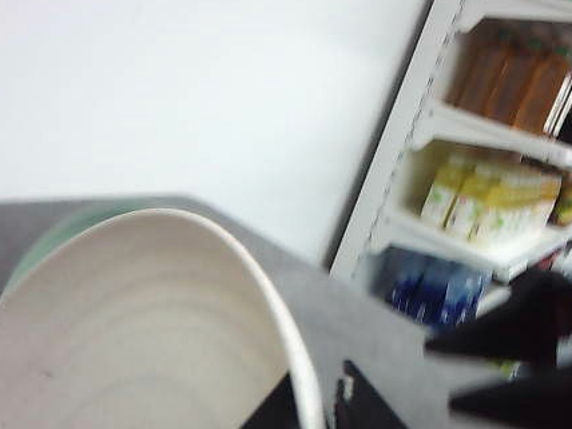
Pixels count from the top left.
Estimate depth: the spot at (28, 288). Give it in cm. 19 centimeters
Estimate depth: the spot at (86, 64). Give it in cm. 82 centimeters
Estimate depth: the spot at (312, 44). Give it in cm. 118 centimeters
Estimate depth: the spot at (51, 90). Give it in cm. 80 centimeters
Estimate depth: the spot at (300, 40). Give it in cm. 115 centimeters
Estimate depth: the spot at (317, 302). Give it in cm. 85 centimeters
